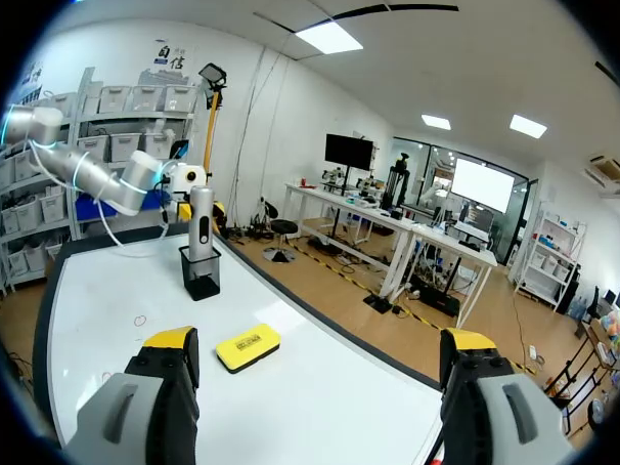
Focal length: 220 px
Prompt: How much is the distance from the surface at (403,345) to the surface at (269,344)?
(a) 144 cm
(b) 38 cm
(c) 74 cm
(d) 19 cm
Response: a

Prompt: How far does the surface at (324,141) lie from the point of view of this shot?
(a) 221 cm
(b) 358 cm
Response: b

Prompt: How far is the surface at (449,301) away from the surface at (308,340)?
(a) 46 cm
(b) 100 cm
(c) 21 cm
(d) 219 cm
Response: d

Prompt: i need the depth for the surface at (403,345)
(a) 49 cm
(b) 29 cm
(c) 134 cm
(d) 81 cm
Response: c

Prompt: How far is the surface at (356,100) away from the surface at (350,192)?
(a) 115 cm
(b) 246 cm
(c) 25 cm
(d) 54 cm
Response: b

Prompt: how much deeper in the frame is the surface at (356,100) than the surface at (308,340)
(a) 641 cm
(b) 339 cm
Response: b

